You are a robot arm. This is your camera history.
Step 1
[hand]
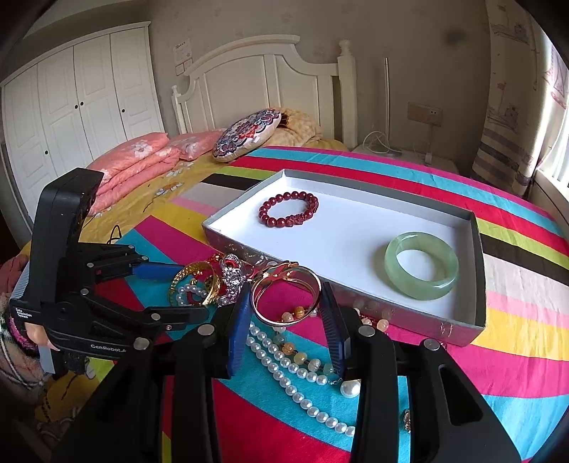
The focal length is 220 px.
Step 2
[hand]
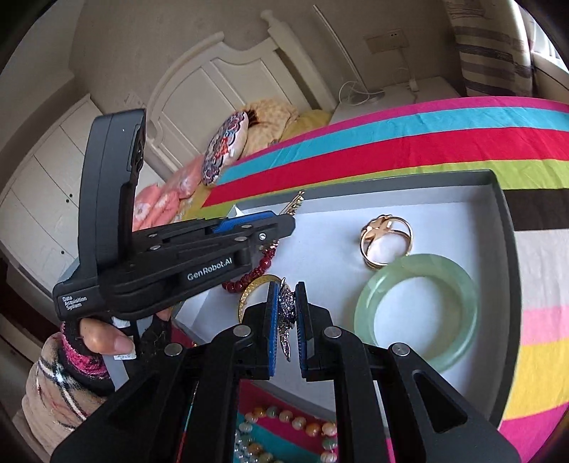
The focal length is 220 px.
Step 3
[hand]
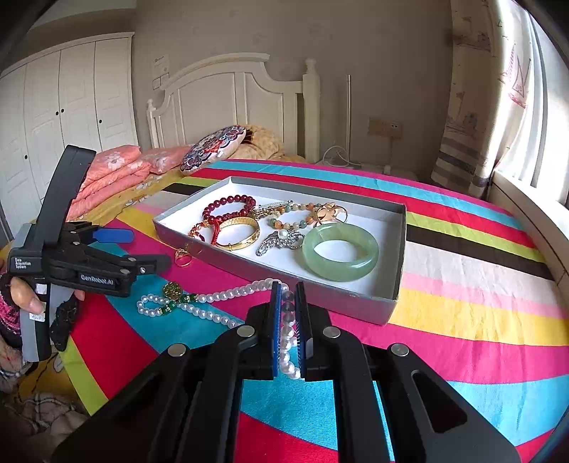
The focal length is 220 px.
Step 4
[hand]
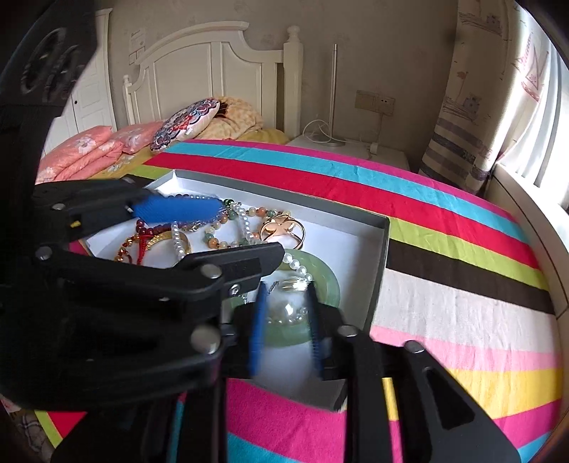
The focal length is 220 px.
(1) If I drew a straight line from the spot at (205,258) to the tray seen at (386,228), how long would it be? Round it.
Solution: 17 centimeters.
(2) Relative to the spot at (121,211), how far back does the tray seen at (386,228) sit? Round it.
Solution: 10 centimeters.
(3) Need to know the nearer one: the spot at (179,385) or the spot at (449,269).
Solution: The spot at (179,385).
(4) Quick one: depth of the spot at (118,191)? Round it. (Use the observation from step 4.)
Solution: 9 centimeters.
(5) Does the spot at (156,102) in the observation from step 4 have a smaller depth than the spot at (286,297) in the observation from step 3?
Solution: No.
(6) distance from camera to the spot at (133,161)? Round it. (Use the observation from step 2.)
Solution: 8 centimeters.
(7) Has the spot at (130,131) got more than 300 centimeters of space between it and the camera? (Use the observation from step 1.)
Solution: No.
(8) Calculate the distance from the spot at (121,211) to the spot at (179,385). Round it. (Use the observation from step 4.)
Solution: 9 centimeters.
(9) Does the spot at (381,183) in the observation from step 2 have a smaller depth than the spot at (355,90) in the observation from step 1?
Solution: Yes.
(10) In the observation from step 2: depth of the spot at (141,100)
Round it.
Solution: 123 centimeters.
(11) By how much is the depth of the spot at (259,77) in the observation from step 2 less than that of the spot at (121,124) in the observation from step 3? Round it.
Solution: 69 centimeters.
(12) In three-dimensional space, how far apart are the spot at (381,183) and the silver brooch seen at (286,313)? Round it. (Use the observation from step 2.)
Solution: 13 centimeters.
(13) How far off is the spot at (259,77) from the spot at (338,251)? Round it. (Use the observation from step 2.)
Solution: 107 centimeters.
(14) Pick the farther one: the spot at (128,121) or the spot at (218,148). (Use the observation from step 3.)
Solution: The spot at (128,121).
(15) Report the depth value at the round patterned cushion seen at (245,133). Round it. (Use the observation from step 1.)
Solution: 86 centimeters.
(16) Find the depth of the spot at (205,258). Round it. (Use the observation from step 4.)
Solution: 8 centimeters.
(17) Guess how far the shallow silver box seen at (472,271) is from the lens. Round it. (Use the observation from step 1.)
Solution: 16 centimeters.
